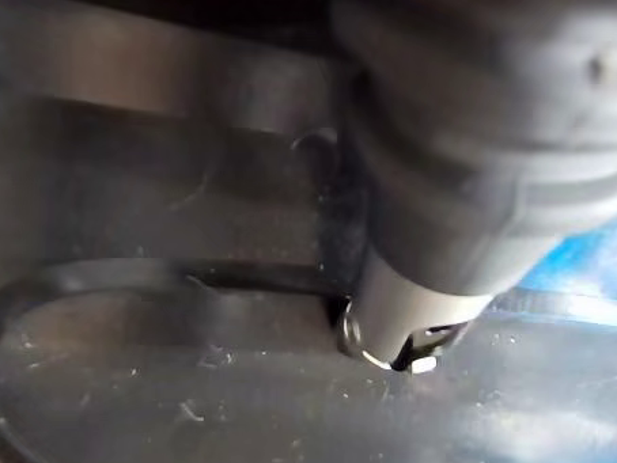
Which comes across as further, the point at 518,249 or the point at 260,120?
the point at 260,120

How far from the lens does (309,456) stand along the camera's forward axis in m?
0.138

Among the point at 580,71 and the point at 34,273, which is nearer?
the point at 580,71

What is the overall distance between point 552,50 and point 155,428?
5.94 inches

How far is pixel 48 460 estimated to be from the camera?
0.142 m

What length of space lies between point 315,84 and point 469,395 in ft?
0.359

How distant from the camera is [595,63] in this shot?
7.3 cm

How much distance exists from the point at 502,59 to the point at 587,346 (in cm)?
11.4

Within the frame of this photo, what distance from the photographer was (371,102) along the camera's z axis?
0.263ft

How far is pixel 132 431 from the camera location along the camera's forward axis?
0.458 feet

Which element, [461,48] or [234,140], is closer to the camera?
[461,48]

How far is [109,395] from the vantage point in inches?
5.43

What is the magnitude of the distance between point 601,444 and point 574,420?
1.7cm

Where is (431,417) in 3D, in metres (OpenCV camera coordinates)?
(0.041, 0.063, 0.134)

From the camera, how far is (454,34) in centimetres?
6.3

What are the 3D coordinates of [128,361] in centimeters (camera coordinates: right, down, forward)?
(-5.9, 4.3, 13.5)

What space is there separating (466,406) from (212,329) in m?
0.088

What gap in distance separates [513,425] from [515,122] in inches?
4.66

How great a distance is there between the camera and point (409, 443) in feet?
0.450

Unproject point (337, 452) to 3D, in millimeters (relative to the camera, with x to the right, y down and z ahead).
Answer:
(10, 76, 137)

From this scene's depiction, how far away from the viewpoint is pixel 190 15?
0.115m
